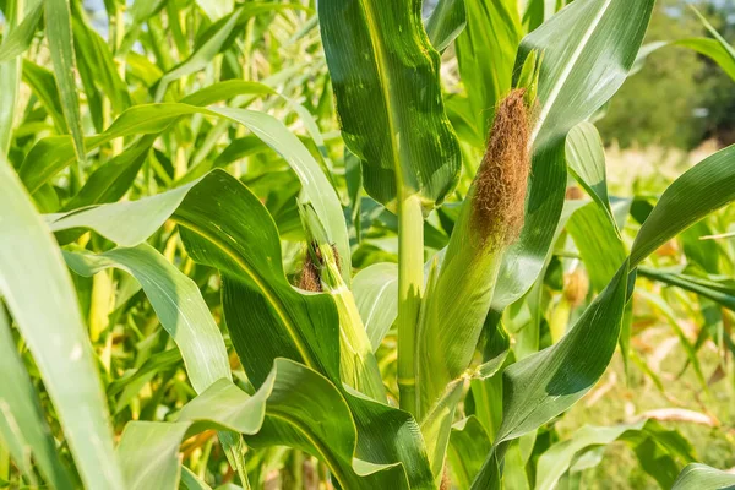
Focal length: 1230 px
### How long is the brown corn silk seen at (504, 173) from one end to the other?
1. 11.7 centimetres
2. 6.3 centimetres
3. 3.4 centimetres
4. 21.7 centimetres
1.

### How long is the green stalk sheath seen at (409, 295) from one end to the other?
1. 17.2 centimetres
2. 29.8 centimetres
1.

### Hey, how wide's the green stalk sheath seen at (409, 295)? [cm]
1.8 centimetres.

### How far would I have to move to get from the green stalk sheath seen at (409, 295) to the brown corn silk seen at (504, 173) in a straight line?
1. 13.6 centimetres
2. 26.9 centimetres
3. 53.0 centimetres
1.

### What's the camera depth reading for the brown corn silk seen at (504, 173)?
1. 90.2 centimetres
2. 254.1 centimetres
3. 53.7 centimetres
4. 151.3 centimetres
1.

